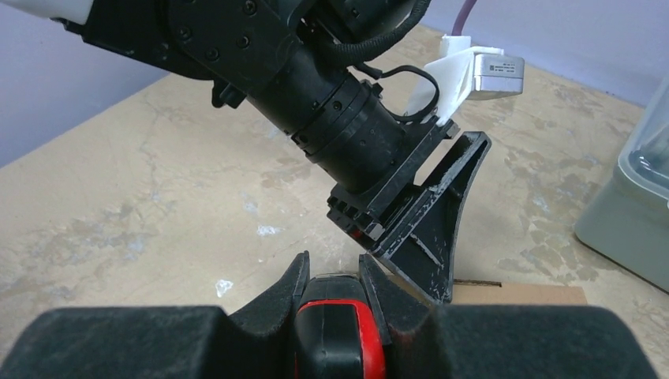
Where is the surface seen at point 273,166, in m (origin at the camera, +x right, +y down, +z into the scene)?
(-0.081, -0.034, 0.410)

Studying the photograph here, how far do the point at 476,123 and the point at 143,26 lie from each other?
40.8 centimetres

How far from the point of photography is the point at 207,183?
39.7 cm

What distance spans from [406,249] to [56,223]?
0.385 metres

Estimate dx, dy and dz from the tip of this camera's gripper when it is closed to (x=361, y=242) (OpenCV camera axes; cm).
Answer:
(1.5, 0.3, 6.4)

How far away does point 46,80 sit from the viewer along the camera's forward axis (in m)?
0.432

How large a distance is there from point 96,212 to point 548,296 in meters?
0.445

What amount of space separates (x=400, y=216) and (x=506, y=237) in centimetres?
19.8

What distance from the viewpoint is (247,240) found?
0.353 meters

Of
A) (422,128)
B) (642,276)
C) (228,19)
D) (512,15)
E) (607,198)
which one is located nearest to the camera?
(228,19)

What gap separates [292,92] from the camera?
0.176 metres

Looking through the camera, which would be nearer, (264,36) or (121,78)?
(264,36)

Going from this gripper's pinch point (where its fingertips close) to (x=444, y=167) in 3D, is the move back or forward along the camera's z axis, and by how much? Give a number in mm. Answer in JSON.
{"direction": "forward", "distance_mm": 62}

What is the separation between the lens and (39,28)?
403 millimetres

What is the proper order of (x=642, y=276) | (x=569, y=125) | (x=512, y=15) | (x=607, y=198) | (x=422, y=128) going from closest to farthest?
(x=422, y=128), (x=607, y=198), (x=642, y=276), (x=569, y=125), (x=512, y=15)

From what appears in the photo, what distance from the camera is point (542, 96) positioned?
1.555 ft

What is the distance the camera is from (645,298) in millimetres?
307

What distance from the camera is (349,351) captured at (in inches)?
2.73

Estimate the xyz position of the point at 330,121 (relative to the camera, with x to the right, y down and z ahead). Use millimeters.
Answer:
(-6, -40, 189)

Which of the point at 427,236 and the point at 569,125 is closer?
the point at 427,236

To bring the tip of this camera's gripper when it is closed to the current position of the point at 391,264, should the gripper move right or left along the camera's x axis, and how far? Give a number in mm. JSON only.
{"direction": "right", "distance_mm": 33}

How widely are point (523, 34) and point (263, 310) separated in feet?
1.992

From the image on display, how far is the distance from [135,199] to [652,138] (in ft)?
1.592

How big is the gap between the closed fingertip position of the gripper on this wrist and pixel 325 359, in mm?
80

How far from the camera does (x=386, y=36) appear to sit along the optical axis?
0.175m

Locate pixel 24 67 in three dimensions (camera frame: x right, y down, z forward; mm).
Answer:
(-383, -153, 410)

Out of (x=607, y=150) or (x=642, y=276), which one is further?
(x=607, y=150)
